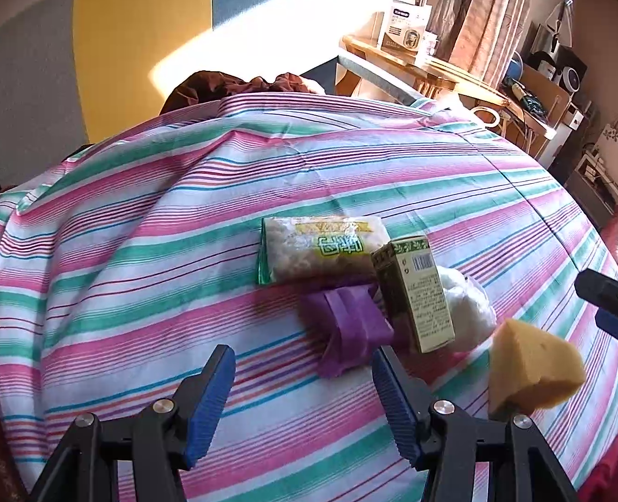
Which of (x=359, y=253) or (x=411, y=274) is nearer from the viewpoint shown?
(x=411, y=274)

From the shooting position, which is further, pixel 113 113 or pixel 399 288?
pixel 113 113

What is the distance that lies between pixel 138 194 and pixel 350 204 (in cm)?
20.1

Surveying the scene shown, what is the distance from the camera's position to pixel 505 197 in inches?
13.29

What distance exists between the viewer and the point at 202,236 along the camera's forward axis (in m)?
0.213

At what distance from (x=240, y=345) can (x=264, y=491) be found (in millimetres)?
91

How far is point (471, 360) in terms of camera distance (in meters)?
0.179

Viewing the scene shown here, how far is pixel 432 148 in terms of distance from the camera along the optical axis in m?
0.372

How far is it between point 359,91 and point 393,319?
1.255 meters

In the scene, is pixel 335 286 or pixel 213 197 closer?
pixel 335 286

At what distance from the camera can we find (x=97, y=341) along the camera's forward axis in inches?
5.55

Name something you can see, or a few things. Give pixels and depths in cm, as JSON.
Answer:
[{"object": "striped quilt", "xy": [120, 238], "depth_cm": 19.6}, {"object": "snack packet", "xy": [319, 250], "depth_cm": 19.3}, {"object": "white plastic wad", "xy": [467, 303], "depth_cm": 17.1}, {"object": "green box", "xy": [417, 294], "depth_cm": 16.3}]

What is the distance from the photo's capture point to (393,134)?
37.3 centimetres

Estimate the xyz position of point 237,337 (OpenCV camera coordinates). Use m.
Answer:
(-0.045, 0.054, 0.168)

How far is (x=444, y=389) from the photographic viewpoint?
6.43 inches

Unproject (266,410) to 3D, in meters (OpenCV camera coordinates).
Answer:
(-0.024, 0.090, 0.142)

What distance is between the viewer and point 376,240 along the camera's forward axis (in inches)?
8.11

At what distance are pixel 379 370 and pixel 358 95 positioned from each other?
1.314 metres
